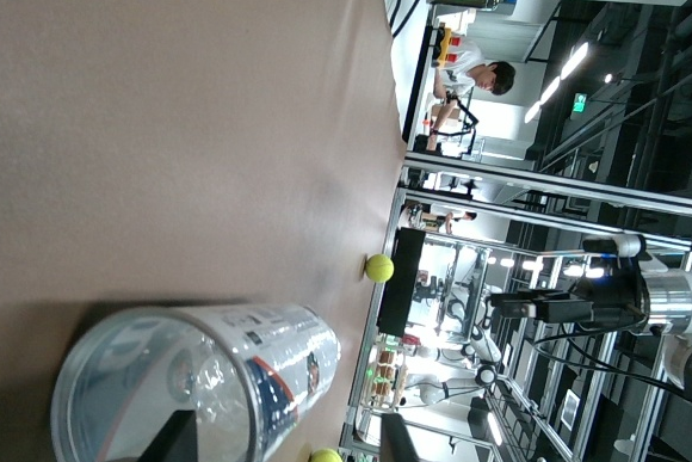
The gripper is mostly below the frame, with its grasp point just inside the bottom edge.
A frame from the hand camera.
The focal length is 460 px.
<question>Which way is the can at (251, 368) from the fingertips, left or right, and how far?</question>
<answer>left: 15 mm</answer>
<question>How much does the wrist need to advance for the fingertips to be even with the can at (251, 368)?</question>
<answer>17 mm</answer>
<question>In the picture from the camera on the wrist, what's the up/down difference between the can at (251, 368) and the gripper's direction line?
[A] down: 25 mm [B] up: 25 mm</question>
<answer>[B]</answer>
